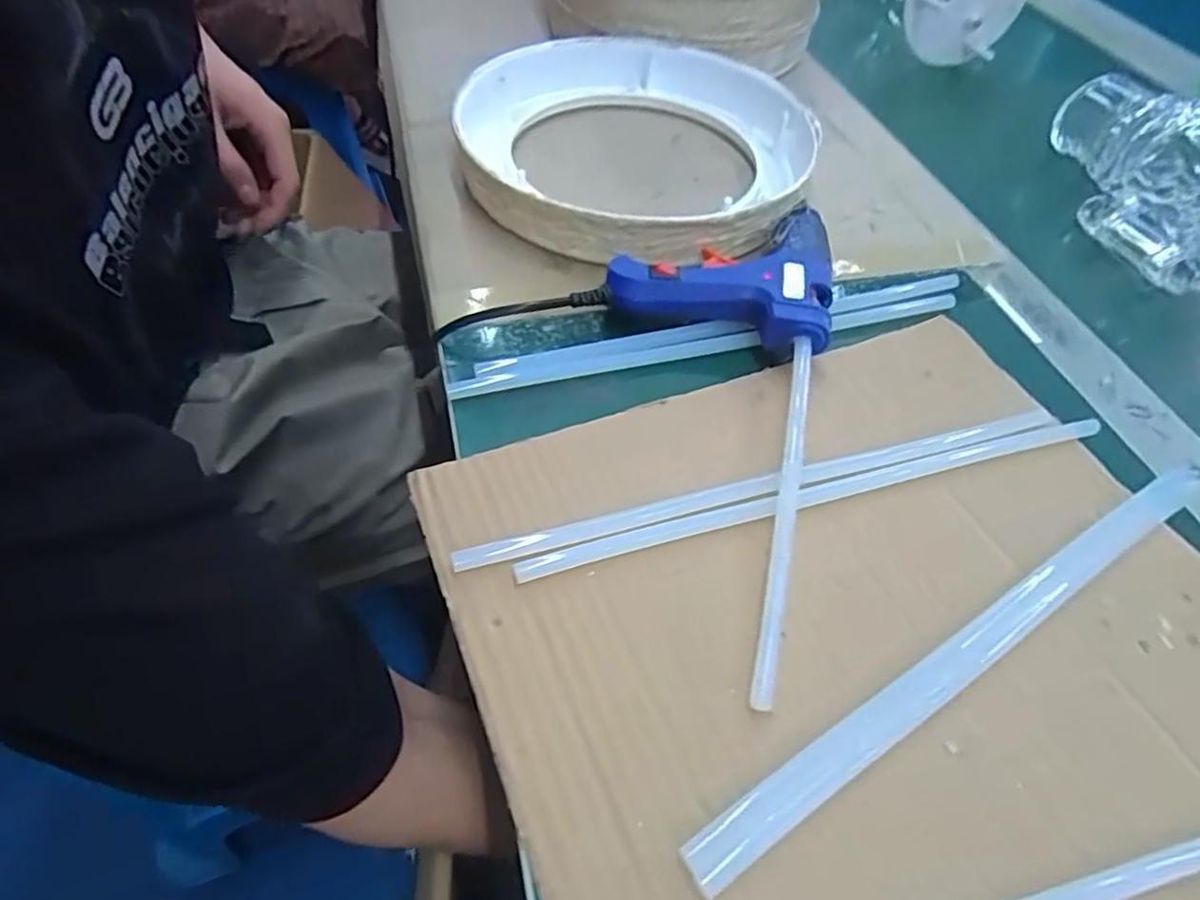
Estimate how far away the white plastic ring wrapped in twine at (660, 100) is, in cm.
40.5
